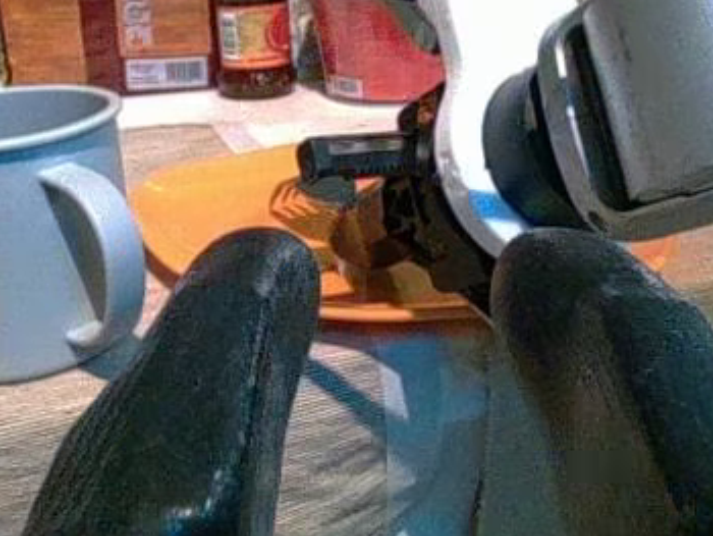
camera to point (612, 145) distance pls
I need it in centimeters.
Close to 16.6 cm.
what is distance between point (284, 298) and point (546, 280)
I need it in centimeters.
That's roughly 2.8 cm.
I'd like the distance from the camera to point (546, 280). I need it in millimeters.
Maybe 91 mm.
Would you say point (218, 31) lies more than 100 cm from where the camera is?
No
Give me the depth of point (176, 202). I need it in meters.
Close to 0.371 m.
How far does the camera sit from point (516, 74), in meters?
0.207 m, roughly.
